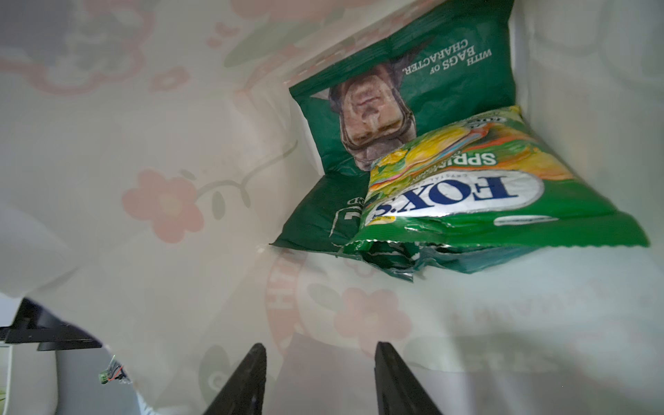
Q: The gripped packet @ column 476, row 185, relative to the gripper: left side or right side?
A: right
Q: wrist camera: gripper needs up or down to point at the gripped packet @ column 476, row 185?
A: up
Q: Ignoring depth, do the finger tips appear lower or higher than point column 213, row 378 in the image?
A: higher
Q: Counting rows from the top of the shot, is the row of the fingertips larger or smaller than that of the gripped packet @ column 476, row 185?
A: larger
